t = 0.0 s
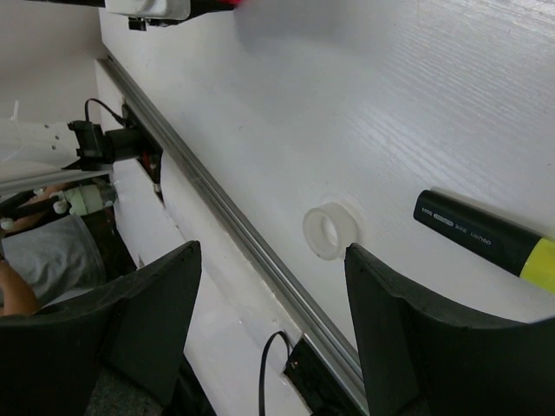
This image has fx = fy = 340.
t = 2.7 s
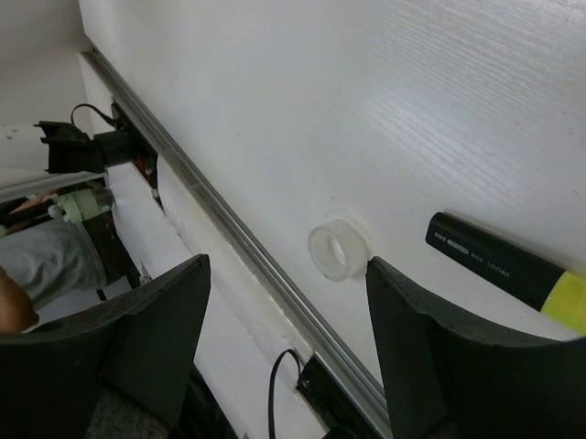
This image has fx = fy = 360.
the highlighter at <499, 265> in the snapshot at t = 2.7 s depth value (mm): 194
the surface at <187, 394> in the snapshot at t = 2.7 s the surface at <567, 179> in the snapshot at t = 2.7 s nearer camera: surface at <567, 179> in the snapshot at t = 2.7 s
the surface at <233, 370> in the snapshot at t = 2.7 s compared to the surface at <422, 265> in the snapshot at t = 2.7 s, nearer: surface at <422, 265> in the snapshot at t = 2.7 s
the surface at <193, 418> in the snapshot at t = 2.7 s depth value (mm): 1023
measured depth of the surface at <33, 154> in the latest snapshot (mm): 543
